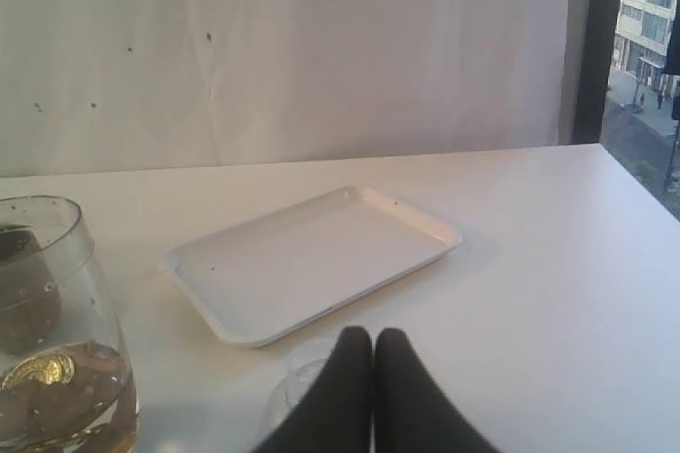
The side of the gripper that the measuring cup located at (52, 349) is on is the left.
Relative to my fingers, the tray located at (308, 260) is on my left.
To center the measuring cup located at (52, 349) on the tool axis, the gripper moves 14.9 cm left and 7.3 cm down.
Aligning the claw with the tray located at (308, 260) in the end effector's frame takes 4.9 cm left and 13.2 cm down.
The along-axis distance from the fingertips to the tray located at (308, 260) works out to 37.9 cm.
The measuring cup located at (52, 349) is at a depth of 27.2 cm.
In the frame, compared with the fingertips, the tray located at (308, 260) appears higher.
